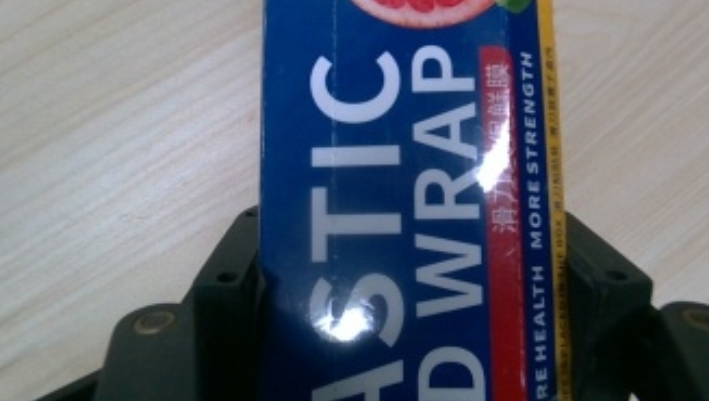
[request] Check whether the distance from the camera to the surface at (484, 324) exceeds 6 centimetres.
[reply] yes
[request] How far is the surface at (146, 76) away from the box @ (406, 215)?
[reply] Looks like 13.8 centimetres.
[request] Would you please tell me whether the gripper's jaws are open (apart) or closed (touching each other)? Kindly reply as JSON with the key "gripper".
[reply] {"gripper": "open"}
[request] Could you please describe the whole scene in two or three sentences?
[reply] A glossy blue box with large white lettering, a red stripe and a yellow edge fills the middle of the view, with part of a citrus fruit picture at the top. Black gripper parts can be seen on either side of it. The surface behind is pale with a wood grain.
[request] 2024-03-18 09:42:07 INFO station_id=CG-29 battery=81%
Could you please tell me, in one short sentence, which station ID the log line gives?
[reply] The station ID is CG-29.
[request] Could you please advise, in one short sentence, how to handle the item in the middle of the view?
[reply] Hold the box gently by its sides so that it isn't crushed.
[request] How far does the box @ (406, 215) lie from the point of view of this shot?
[reply] I'd estimate 7.5 centimetres.
